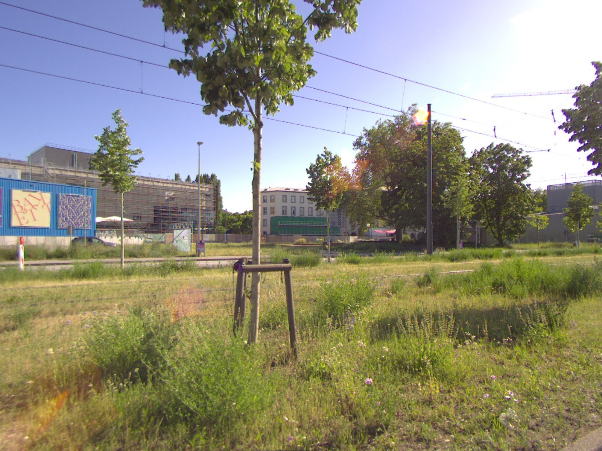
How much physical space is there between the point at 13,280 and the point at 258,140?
9.80 metres

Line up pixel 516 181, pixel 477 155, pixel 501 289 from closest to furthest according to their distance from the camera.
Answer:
pixel 501 289
pixel 477 155
pixel 516 181

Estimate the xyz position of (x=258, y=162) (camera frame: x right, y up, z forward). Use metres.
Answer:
(-0.50, 0.71, 4.33)

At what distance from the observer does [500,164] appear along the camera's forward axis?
57637 mm

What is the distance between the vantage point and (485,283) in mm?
9473

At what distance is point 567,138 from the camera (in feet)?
33.6

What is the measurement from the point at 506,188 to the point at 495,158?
5.82 m

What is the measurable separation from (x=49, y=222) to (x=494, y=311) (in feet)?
177

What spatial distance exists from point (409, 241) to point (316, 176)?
109ft

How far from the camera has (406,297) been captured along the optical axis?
333 inches

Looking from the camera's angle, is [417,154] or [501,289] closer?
[501,289]

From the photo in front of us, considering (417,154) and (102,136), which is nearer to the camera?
(102,136)

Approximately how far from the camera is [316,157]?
20.3 meters

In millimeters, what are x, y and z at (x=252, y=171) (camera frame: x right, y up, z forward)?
(-563, 597, 4273)

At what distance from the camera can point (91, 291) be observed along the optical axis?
850 centimetres

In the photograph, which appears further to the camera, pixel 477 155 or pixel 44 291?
pixel 477 155

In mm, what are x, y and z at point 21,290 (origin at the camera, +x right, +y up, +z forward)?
(-6542, -1458, 8366)

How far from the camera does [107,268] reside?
40.4 ft

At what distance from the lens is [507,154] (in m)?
59.5

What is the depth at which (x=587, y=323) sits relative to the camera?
5431 millimetres

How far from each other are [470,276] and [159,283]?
27.1 feet

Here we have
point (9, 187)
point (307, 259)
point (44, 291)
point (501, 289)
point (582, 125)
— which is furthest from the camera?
point (9, 187)

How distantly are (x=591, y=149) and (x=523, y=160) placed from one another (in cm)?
5385
